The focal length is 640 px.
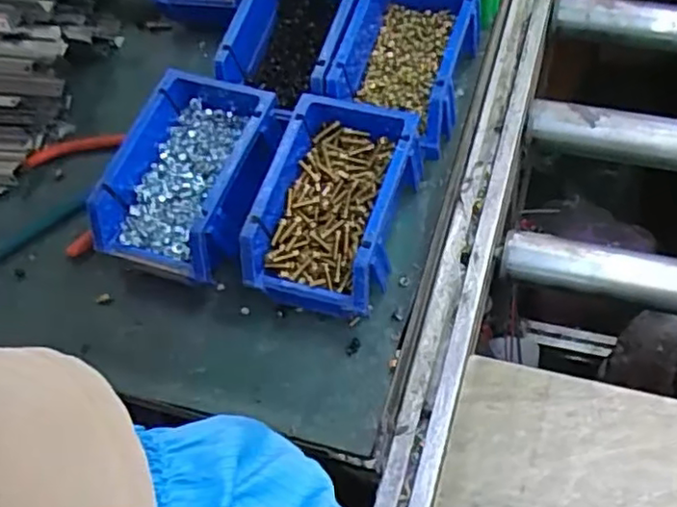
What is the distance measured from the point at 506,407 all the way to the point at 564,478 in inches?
2.60

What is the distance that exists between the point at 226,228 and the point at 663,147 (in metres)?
0.407

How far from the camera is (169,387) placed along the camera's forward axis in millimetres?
514

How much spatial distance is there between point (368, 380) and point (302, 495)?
174mm

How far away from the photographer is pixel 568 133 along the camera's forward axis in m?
0.589

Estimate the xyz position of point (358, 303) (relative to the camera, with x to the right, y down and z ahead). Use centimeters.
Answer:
(1.7, 3.7, 47.3)

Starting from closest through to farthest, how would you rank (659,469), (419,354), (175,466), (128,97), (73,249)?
(175,466) → (659,469) → (419,354) → (73,249) → (128,97)

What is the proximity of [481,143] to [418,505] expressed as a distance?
12.52 inches

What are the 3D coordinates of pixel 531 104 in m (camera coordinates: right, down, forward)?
(0.191, -0.148, 0.604)

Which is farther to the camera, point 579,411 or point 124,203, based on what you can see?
point 124,203

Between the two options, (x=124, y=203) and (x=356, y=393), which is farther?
(x=124, y=203)

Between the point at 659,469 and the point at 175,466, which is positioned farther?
the point at 659,469

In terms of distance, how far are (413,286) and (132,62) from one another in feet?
1.305

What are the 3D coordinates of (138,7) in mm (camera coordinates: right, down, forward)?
(-204, -259, 707)

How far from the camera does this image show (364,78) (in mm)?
577

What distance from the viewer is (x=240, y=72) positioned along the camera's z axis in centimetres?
58.0

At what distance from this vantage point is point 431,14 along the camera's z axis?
586 millimetres

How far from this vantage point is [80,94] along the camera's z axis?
2.212 ft

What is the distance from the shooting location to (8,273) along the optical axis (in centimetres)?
60.2

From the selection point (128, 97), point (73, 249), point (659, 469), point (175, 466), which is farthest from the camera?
point (128, 97)

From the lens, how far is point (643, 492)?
16.87 inches

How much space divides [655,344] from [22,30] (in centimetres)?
76.1

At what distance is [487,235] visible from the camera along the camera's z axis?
21.32 inches
